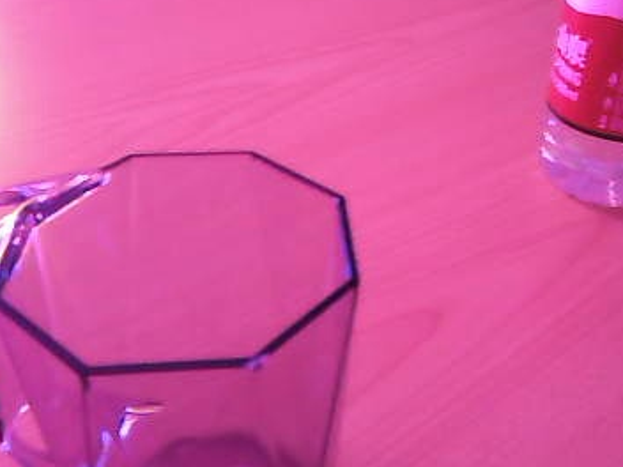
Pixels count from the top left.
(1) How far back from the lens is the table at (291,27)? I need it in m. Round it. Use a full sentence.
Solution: The depth at the table at (291,27) is 0.53 meters.
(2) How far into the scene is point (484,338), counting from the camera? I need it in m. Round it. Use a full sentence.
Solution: Relative to the camera, point (484,338) sits at a depth of 0.30 meters.
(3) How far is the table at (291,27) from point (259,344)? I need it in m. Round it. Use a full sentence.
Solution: In the real scene, the table at (291,27) and point (259,344) are separated by 0.34 meters, point to point.
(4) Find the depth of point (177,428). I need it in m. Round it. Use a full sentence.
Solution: The photo places point (177,428) at a depth of 0.16 meters.
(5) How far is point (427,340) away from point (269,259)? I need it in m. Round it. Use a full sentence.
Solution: Measured in 3D, the distance from point (427,340) to point (269,259) is 0.10 meters.
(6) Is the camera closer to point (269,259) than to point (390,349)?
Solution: Yes.
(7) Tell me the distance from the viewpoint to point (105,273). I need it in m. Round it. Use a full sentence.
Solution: From the viewpoint of this photo, point (105,273) is 0.22 meters away.
